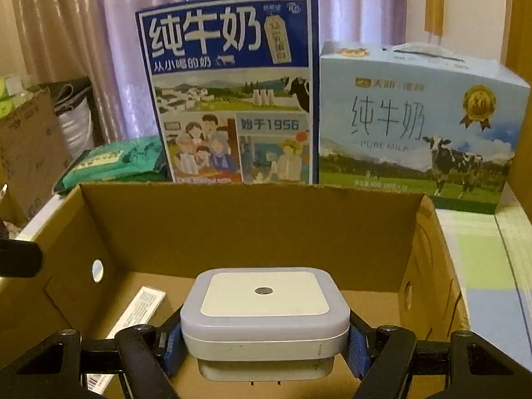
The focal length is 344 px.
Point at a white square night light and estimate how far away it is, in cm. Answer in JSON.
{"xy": [264, 311], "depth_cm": 10.9}
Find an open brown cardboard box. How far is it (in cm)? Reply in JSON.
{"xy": [251, 225], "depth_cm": 30.8}
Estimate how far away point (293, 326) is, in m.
0.101
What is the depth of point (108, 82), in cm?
134.1
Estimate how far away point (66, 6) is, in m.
1.149
